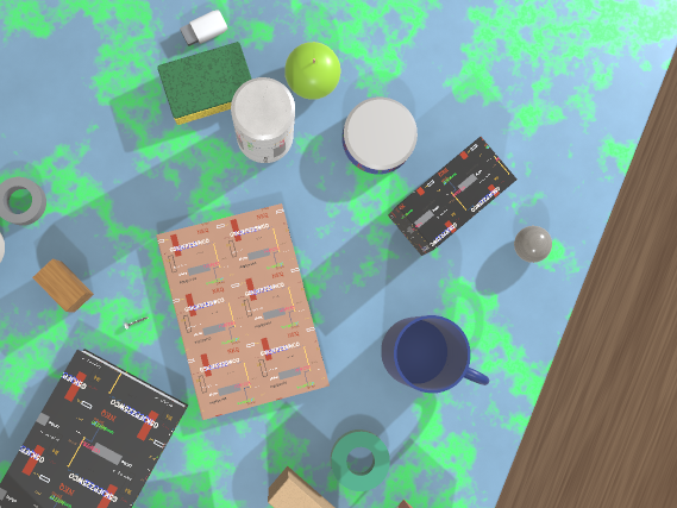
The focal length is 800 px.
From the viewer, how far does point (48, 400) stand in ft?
2.85

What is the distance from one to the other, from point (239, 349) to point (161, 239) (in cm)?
15.3

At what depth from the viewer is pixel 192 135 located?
94.0 centimetres

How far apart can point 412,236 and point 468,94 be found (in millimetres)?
193

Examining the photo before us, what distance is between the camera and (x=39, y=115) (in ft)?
3.05

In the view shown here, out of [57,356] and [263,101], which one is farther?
[57,356]

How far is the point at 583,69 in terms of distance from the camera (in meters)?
0.98

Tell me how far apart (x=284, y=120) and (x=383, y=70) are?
0.639ft

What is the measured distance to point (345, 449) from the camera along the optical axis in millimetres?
900

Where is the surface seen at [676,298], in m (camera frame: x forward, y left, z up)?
(1.090, -0.456, -0.059)

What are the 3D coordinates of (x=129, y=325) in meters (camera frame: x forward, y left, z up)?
(0.910, 0.238, -0.081)

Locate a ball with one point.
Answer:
(533, 244)

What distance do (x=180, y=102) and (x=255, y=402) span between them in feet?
1.14

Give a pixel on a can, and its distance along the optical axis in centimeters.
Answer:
[378,136], 92.1 centimeters

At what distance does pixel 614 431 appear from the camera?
1.10 m

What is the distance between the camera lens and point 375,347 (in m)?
0.93

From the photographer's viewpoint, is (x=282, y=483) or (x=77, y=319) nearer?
(x=282, y=483)

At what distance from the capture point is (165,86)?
0.91 m

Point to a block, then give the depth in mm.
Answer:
[63,286], 875 mm
